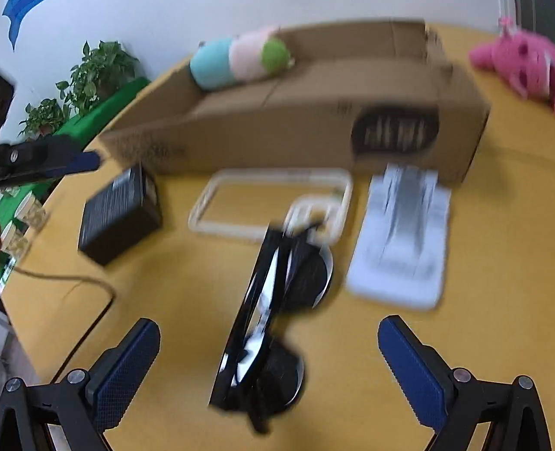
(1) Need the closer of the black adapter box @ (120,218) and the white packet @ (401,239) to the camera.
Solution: white packet
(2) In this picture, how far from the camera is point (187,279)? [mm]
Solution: 204
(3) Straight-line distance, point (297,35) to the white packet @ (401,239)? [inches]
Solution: 16.7
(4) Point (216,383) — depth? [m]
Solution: 0.127
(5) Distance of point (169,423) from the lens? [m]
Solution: 0.133
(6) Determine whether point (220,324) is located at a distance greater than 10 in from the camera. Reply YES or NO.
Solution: NO
